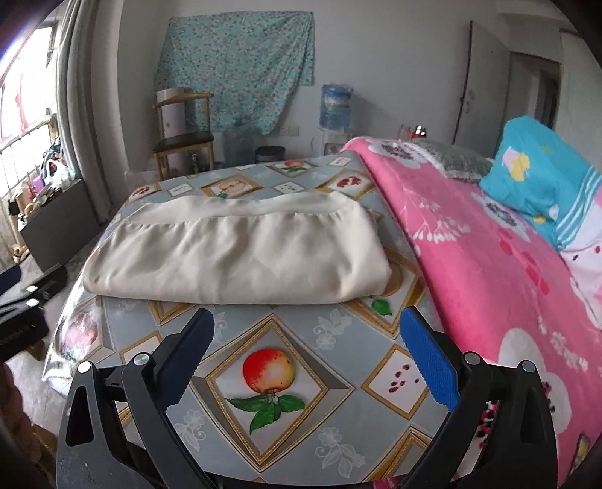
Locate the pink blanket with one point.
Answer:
[489, 271]

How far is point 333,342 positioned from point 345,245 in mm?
154

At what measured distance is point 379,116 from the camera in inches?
71.54

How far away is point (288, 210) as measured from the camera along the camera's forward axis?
15.82 inches

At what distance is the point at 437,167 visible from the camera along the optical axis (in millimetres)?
668

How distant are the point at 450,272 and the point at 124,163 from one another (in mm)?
1923

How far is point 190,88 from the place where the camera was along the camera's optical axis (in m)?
1.422

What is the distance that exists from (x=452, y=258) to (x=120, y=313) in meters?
0.526

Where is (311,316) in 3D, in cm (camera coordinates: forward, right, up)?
(27.8, 0.5, -8.7)

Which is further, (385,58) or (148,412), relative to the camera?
(385,58)

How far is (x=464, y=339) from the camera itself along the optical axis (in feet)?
0.787

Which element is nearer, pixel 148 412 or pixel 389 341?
pixel 148 412

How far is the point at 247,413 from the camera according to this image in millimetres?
177

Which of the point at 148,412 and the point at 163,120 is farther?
the point at 163,120

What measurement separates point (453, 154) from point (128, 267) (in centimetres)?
102.1

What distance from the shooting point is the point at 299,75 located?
60.11 inches

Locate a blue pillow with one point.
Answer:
[538,177]

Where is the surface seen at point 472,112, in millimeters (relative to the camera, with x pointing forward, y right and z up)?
(1684, 1770, 1442)

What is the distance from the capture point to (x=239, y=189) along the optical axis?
537mm
